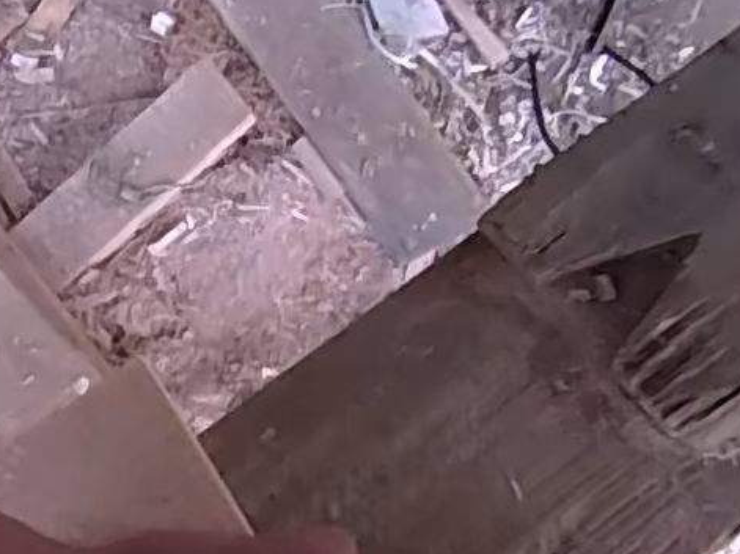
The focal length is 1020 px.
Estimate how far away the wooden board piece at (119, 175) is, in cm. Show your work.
Edges: (34, 267), (233, 88)
Actual size ≈ 30.1 cm
Size in pixels = sqrt((233 - 34)^2 + (267 - 88)^2) = 268 px
Depth = focal length * actual size / size in pixels = 1020 * 30.1 / 268 = 114.6 cm
